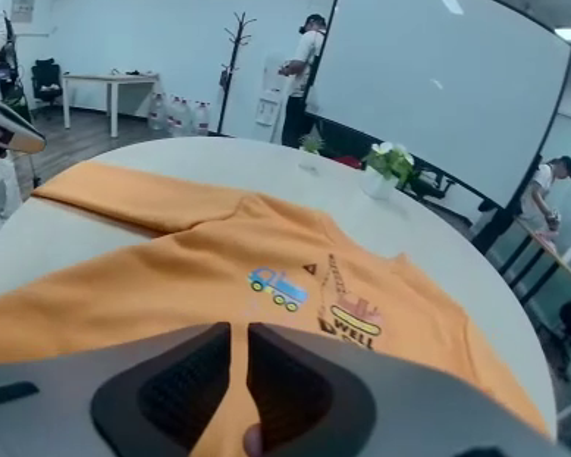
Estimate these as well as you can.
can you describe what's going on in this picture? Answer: an orange top with cartoon vehicles on it is spread over a round white table, with dark gripper jaws in the foreground. behind it there's a big white board or screen, a small potted plant, and a couple of people in white tops. at the back left there's a desk, a coat stand and some big water bottles.
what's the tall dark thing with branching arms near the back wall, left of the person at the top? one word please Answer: coatrack
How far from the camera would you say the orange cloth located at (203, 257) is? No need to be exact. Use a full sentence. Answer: The orange cloth located at (203, 257) sits 21 centimetres from the camera.
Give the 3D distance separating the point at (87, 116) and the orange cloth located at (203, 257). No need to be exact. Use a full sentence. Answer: The estimated distance from the orange cloth located at (203, 257) to the point at (87, 116) is 413 centimetres.
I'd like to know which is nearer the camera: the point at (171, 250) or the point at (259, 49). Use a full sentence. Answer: Of the point at (171, 250) and the point at (259, 49), the shallower in depth is the point at (171, 250).
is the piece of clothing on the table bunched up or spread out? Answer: mostly spread out
